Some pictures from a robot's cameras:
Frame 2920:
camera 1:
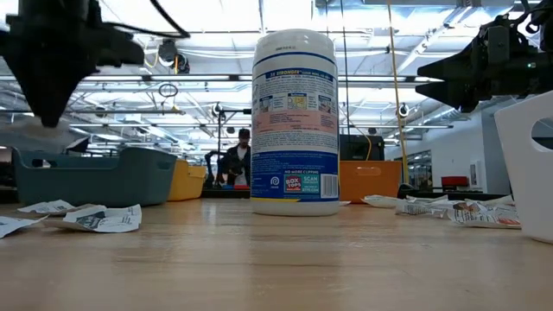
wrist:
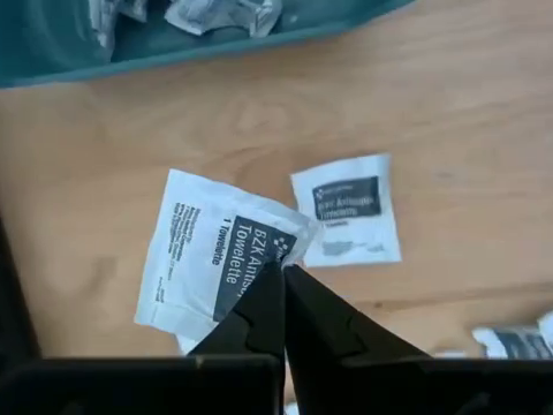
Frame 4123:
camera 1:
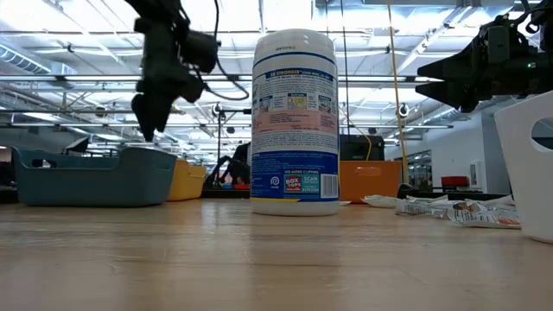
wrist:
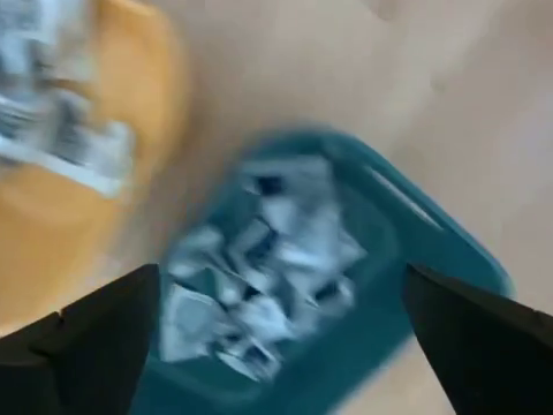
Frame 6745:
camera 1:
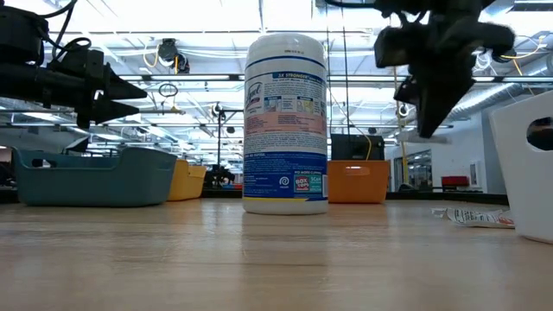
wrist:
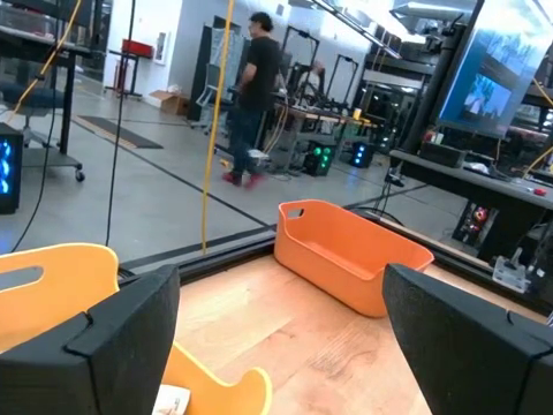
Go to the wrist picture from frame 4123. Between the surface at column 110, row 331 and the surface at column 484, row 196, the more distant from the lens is the surface at column 484, row 196.
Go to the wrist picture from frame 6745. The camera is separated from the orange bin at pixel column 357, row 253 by 60.4 cm.
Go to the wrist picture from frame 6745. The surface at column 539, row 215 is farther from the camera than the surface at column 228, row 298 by 53.7 cm.
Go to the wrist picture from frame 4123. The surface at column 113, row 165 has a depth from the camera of 19.1 cm.
